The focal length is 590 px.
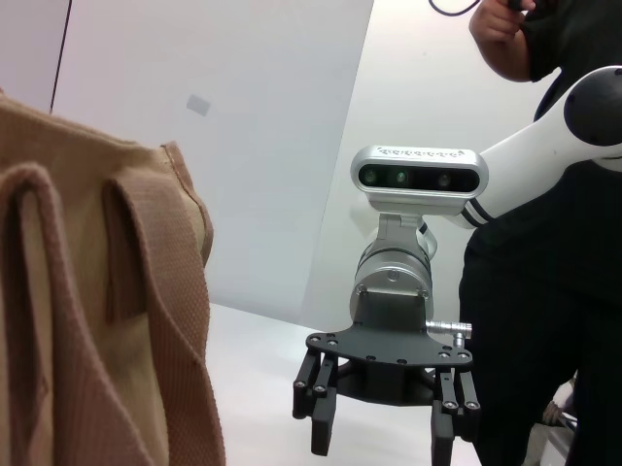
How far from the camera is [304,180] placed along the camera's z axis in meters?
0.810

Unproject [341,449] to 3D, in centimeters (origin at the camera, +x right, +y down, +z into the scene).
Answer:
(3.0, 17.0, 47.4)

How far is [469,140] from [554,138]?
1.275 metres

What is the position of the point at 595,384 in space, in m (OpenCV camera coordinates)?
(0.385, 0.198, 0.792)

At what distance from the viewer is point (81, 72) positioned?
0.794m

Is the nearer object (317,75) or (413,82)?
(317,75)

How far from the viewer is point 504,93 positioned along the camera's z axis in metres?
1.672

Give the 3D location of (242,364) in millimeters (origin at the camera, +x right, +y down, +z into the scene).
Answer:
(-64, 134, 616)

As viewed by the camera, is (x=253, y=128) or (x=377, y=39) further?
(x=377, y=39)

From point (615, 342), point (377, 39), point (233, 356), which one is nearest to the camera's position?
point (233, 356)

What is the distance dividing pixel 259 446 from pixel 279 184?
1.401 ft

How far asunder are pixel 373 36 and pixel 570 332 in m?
1.107

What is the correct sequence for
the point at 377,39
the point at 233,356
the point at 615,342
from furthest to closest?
the point at 377,39 > the point at 615,342 > the point at 233,356

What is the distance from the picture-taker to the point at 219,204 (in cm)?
81.8

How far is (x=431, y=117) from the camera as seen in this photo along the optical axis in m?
1.683

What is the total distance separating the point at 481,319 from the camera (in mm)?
870

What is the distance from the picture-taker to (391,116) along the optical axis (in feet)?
5.528

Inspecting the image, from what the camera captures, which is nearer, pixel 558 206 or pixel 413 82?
pixel 558 206

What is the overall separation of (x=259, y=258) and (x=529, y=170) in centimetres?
43.1

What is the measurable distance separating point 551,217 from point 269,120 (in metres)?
0.396

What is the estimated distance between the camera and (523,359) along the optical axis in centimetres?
83.7

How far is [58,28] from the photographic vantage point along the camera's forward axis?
0.771 m

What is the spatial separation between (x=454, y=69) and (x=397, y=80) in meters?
0.158
